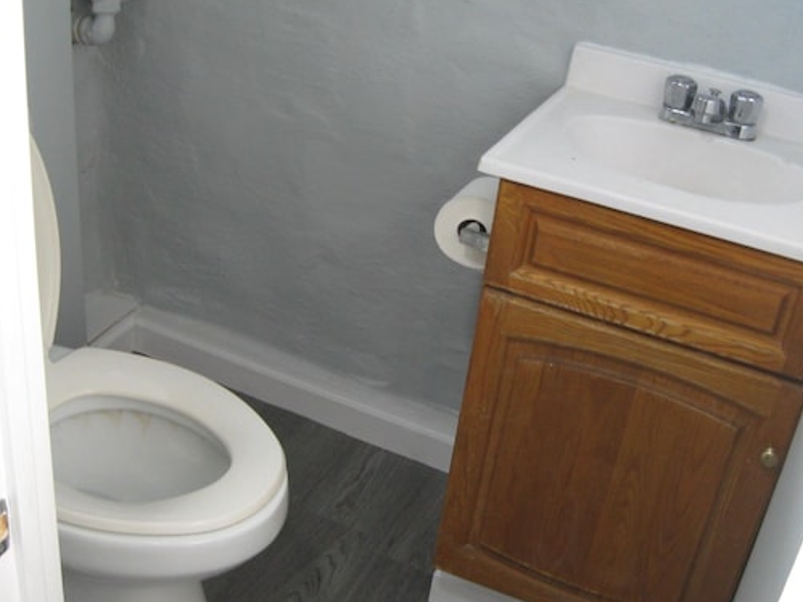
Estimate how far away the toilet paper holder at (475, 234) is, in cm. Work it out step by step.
Endpoints: (473, 220), (473, 249)
Actual span ≈ 4.5 cm
Apparent span = 249 − 220 = 29 px
Focal length ≈ 1050 px
Distance = focal length × actual span ÷ apparent span = 1050 × 4.5 ÷ 29 = 162.9 cm
